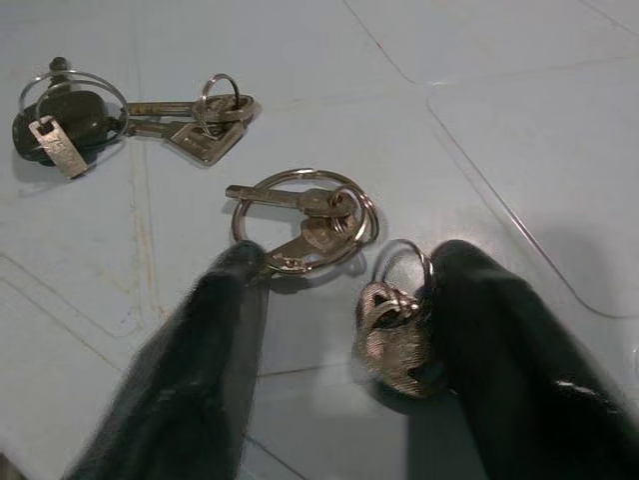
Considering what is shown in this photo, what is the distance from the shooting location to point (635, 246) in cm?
11.0

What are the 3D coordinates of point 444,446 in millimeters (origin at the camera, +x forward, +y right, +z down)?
(83, 26, 44)

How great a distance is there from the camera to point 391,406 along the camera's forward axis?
89 mm

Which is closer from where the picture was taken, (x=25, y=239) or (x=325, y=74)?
(x=25, y=239)

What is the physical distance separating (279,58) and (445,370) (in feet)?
0.47

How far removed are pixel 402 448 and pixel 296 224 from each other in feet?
0.21

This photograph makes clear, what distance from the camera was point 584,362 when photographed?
61mm

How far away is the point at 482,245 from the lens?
0.366 feet

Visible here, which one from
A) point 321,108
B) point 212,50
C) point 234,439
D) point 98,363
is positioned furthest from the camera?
point 212,50

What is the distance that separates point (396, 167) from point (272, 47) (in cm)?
9.2

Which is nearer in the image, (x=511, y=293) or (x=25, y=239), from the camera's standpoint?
(x=511, y=293)

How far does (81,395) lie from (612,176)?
0.16m

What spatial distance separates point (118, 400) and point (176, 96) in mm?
127

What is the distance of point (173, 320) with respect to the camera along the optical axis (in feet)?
0.24

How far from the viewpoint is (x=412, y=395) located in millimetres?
89

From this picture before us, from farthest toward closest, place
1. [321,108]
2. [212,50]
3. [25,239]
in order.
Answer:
[212,50] > [321,108] > [25,239]

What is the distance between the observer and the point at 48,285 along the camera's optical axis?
0.11m

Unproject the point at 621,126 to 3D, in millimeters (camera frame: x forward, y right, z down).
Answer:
(142, 107, -38)

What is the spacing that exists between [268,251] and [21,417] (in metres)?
0.07

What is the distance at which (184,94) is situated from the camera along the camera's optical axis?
6.28 inches

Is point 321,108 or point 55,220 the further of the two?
point 321,108

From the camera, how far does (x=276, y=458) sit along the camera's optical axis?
82 mm

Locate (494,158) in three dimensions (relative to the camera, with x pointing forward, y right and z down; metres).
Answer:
(0.134, 0.058, -0.025)
